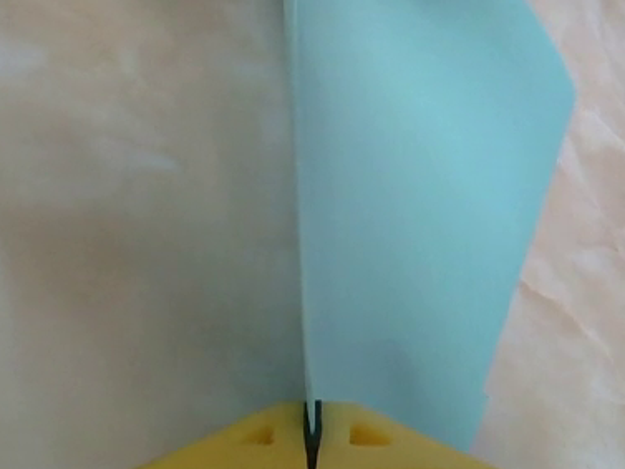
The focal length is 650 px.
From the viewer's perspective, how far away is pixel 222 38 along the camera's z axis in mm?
140

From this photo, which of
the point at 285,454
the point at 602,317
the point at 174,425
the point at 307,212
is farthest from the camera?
the point at 602,317

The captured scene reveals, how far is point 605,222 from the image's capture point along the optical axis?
0.179 metres

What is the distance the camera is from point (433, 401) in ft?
0.450

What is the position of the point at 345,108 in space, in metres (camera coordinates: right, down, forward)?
(0.008, -0.029, 0.149)

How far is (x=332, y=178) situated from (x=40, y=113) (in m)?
0.060

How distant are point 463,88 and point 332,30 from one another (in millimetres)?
39

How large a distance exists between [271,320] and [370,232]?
1.23 inches

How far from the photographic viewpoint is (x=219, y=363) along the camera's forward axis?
119mm

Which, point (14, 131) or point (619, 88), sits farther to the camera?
point (619, 88)

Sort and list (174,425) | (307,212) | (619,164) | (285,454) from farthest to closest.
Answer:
(619,164) > (307,212) > (174,425) > (285,454)

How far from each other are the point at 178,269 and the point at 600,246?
116 mm

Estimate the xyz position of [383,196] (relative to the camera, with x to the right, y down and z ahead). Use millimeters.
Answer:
(16, -9, 147)

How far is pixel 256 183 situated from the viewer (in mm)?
134

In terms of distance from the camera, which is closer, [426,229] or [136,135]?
[136,135]

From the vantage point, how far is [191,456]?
0.248 feet

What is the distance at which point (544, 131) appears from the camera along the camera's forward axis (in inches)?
7.02

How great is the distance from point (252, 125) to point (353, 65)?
0.033m

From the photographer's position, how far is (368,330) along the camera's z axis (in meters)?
0.135

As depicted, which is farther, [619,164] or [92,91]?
[619,164]

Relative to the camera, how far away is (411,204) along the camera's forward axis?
14.9 cm

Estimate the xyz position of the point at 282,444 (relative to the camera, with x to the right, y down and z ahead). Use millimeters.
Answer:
(-4, 25, 79)

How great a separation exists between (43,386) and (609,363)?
0.428 ft
